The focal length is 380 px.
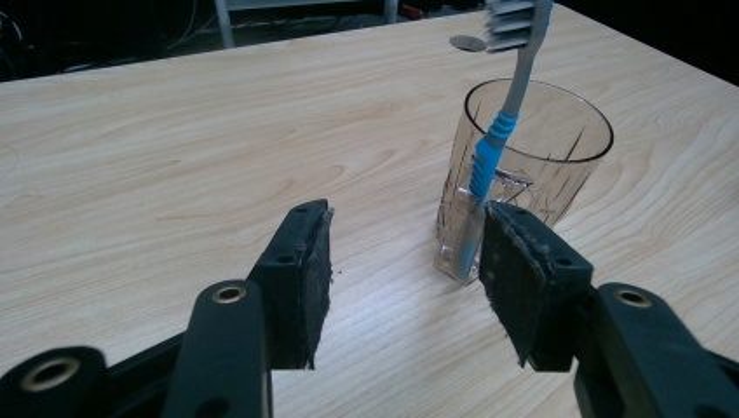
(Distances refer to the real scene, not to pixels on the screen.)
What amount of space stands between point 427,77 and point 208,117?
23.5 centimetres

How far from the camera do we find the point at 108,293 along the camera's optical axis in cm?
22.0

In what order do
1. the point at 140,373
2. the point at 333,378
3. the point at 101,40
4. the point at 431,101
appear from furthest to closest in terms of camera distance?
the point at 101,40 → the point at 431,101 → the point at 333,378 → the point at 140,373

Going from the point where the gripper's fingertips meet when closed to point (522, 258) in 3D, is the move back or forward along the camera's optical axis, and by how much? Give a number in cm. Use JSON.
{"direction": "back", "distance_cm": 3.2}

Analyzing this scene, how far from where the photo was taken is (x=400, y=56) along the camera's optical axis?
1.480 feet

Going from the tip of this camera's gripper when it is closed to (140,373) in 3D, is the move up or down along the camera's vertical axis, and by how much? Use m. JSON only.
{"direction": "down", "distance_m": 0.020}

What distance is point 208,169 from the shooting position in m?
0.297

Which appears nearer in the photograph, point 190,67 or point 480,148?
point 480,148

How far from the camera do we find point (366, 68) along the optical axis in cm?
42.5

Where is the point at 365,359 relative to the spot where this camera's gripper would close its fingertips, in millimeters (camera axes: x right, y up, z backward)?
(-12, -74, -92)

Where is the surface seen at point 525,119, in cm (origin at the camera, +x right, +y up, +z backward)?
(10.0, 5.8, -24.3)

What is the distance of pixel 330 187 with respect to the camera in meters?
0.294

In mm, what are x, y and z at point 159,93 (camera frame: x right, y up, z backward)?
(-203, 112, -362)

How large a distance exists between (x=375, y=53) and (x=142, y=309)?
36.8 cm

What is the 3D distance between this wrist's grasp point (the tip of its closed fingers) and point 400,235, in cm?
15.4

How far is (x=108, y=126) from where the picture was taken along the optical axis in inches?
12.71

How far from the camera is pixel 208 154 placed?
308 millimetres

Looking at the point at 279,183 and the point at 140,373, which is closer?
the point at 140,373

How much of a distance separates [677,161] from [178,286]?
0.432 meters

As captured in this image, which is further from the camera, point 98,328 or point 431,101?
point 431,101

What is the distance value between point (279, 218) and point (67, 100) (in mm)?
249

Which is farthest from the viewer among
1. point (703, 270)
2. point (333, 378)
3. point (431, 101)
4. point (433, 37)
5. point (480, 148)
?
point (433, 37)

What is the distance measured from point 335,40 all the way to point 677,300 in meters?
0.424

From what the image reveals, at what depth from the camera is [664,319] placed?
0.061 metres

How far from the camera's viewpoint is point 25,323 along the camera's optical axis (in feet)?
0.672

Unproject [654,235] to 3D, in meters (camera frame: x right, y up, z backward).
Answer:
(0.216, -0.020, -0.285)

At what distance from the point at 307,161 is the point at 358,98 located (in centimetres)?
10.8
